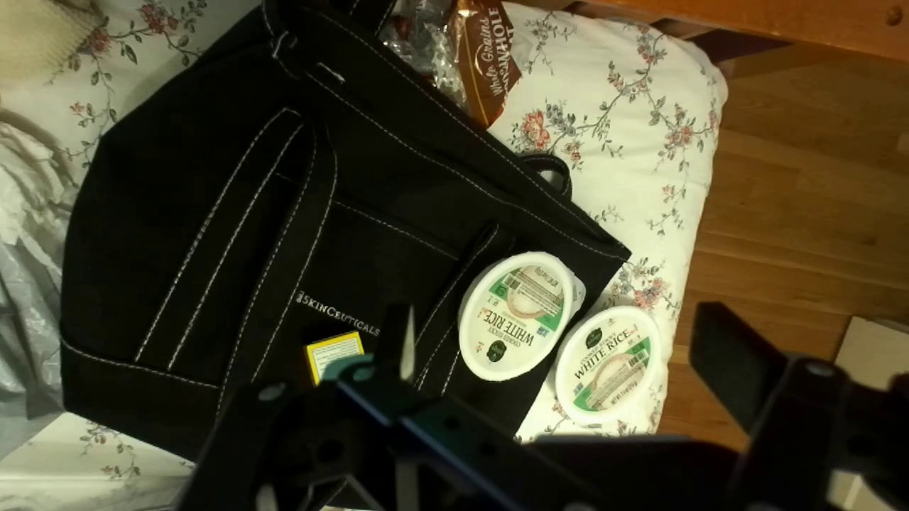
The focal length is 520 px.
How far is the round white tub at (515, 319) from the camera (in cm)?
49.8
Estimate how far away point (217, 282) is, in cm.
43.4
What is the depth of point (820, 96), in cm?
135.8
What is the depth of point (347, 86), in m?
0.42
